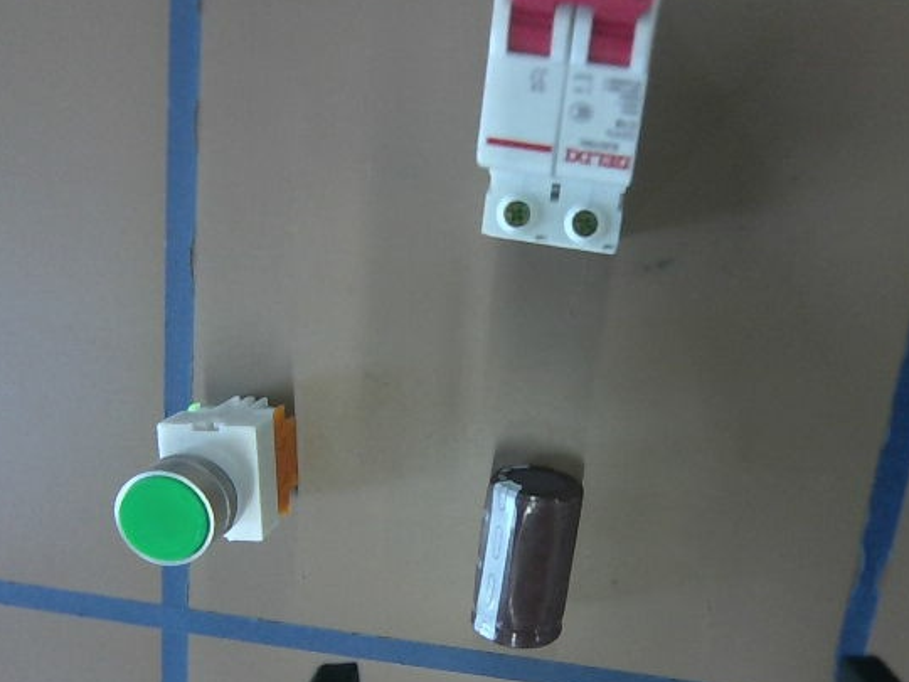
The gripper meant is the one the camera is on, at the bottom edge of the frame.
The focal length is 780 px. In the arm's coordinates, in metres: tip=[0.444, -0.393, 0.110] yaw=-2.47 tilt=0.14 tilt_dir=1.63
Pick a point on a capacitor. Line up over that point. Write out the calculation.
Capacitor: pixel (532, 500)
Going straight down, the gripper lands at: (593, 498)
Offset right in the picture ≈ -0.018 m
Offset up in the picture ≈ 0.008 m
Picture right, in the arm's axes = (cos(yaw), sin(yaw)) = (cos(-2.47), sin(-2.47)) = (-0.783, -0.622)
Picture up, in the arm's axes = (-sin(yaw), cos(yaw)) = (0.622, -0.783)
Move = offset right × picture right + offset up × picture up = -0.018 × (-0.783, -0.622) + 0.008 × (0.622, -0.783) = (0.019, 0.005) m
Target = tip + move = (0.444, -0.393) + (0.019, 0.005) = (0.463, -0.388) m
Distance to move = √(0.019² + 0.005²) = 0.01965 m
Lined up before the move (within 0.02 m)? 0.01965 < 0.02, so yes
